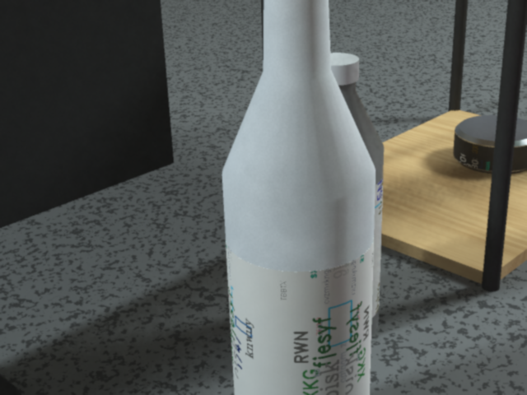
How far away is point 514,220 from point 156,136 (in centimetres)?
32.5

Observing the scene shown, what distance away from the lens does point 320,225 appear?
0.387 m

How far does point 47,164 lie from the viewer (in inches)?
23.01

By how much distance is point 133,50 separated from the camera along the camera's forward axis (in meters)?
0.609

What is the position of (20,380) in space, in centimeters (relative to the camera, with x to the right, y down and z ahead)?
(-16.6, 12.5, 57.2)

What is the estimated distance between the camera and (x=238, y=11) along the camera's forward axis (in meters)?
1.577

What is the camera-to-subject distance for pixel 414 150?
89.5 centimetres

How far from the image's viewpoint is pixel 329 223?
38.8cm

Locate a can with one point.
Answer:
[482, 144]

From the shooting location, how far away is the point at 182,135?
0.989m

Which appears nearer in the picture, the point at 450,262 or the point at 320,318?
the point at 320,318

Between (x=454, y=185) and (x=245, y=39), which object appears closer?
(x=454, y=185)

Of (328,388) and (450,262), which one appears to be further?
(450,262)

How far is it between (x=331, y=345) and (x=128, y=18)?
11.81 inches

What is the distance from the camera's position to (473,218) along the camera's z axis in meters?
0.745

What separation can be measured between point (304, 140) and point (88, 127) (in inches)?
10.39

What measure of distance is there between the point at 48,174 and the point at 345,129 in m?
0.274

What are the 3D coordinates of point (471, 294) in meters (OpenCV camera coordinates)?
(0.162, 0.075, 0.653)
